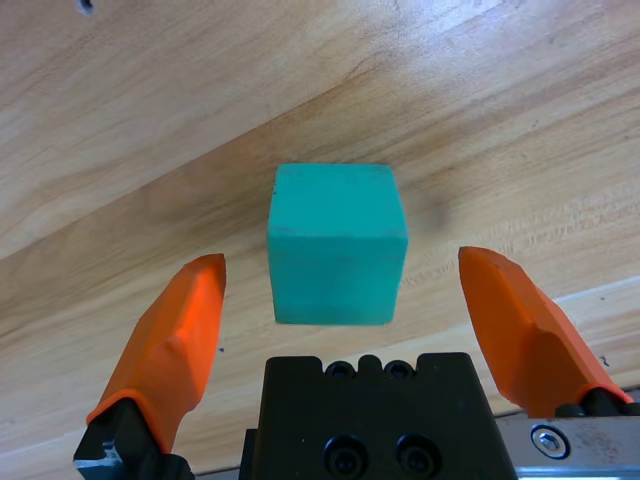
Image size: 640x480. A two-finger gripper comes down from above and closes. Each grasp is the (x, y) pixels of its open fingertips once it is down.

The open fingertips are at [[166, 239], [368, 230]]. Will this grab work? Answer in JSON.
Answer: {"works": false, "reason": "finger_hits_object"}

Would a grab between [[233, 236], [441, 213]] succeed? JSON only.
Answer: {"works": true}

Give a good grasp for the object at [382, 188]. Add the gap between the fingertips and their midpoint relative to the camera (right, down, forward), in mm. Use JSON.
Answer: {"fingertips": [[250, 225], [419, 226]], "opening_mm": 62, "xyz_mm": [6, -6, 145]}

